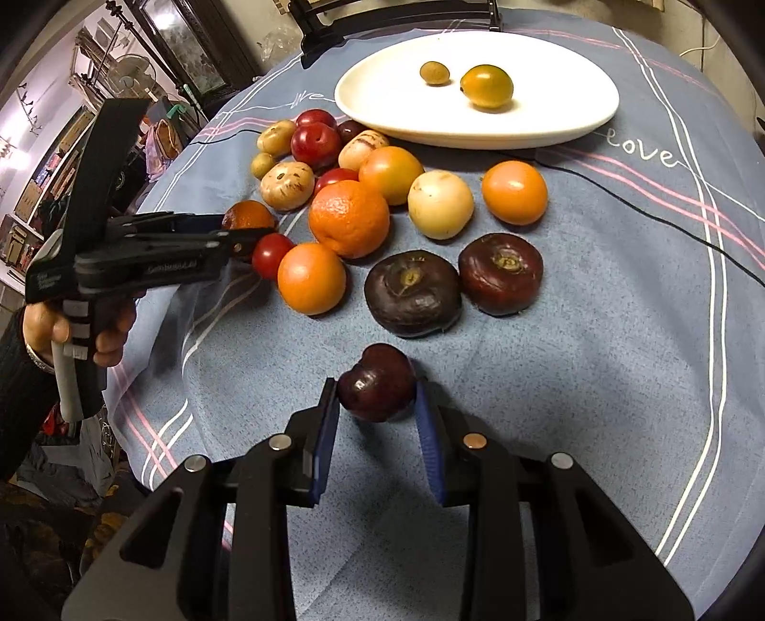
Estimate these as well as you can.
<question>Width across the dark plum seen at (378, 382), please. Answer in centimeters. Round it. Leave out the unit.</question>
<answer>3</answer>
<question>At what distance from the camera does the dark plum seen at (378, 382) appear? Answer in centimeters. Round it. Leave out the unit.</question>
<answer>11</answer>
